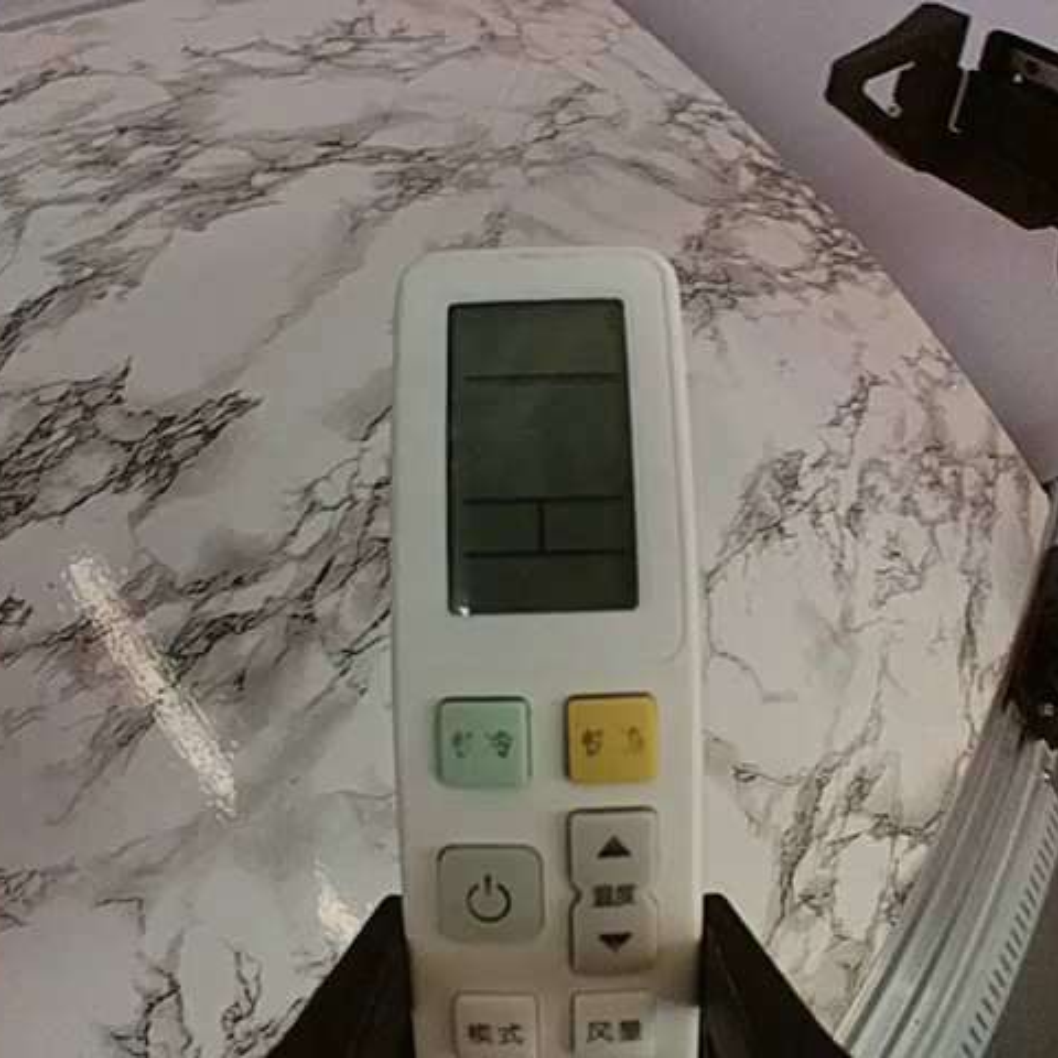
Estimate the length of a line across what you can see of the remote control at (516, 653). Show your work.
True size ≈ 3.2 cm
Edges: (395, 655), (697, 652)
Size in the image = √((697 - 395)² + (655 - 652)²) = 302 px
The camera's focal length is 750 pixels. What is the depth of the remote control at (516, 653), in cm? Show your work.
Depth = focal length · true size / size in the image = 750 · 3.2 / 302 = 7.9 cm
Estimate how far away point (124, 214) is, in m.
0.28
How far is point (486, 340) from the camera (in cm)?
8.3
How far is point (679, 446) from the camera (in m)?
0.08
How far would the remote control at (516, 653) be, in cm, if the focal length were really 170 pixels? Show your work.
Depth = focal length · true size / size in the image = 170 · 3.2 / 302 = 1.8 cm
